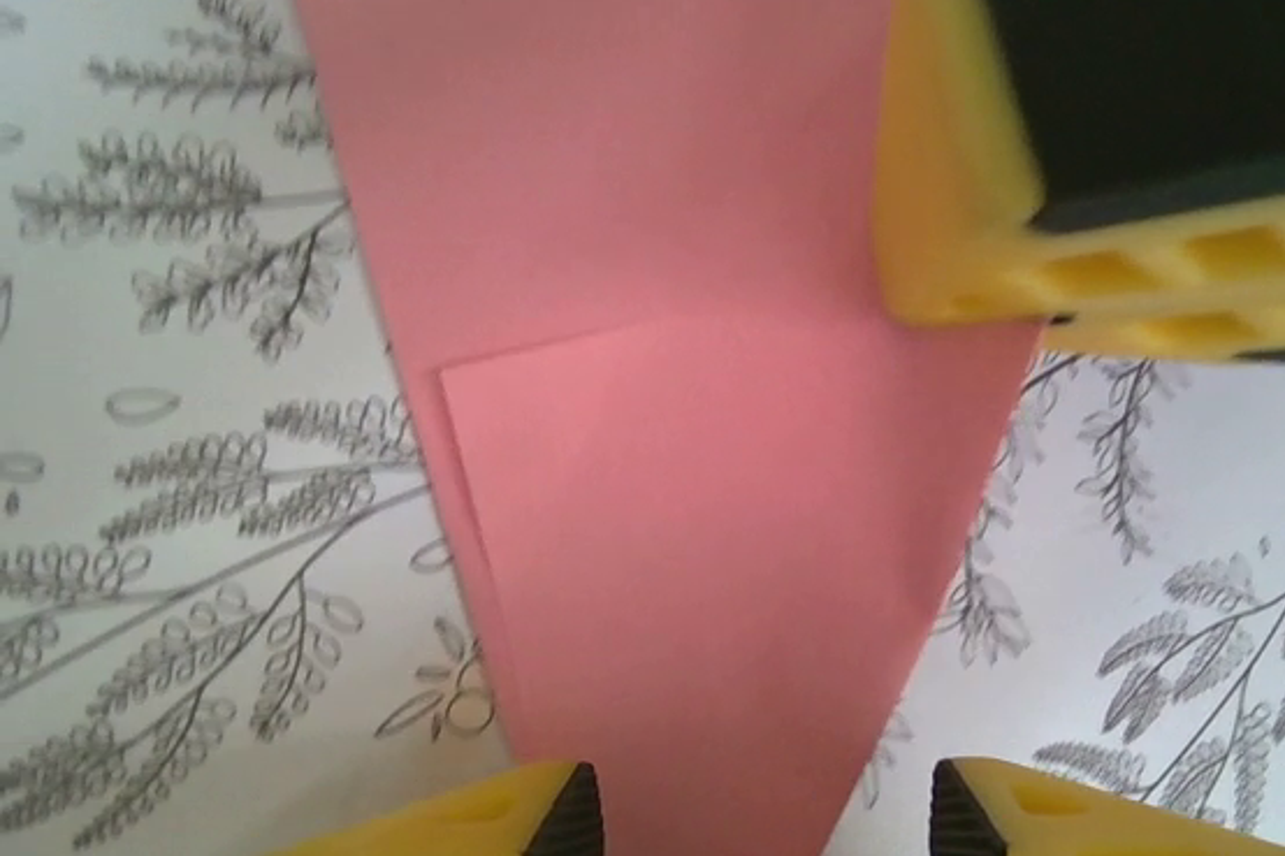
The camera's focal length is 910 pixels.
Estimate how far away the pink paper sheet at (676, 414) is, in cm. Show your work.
Physical size ≈ 7.2 cm
Endpoints: (435, 486), (945, 336)
Size in the image = √((945 - 435)² + (486 - 336)²) = 532 px
Distance = focal length · physical size / size in the image = 910 · 7.2 / 532 = 12.3 cm
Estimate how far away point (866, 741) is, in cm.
11.6
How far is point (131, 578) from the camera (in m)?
0.097
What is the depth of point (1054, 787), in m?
0.081
